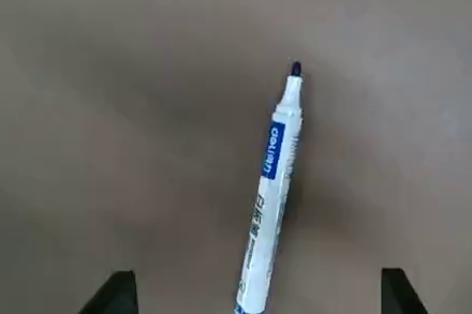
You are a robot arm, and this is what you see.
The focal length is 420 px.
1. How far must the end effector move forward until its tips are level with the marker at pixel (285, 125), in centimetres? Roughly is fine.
5 cm.
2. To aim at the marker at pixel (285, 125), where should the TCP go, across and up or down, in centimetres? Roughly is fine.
Move the gripper 1 cm to the right and 5 cm up.
